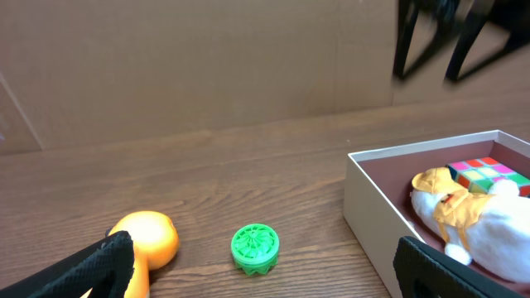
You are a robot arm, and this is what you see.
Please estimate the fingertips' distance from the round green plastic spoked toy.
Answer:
~20.3 cm
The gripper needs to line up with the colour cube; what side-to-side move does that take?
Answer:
right: 23.8 cm
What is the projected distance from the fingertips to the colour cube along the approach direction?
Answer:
~18.9 cm
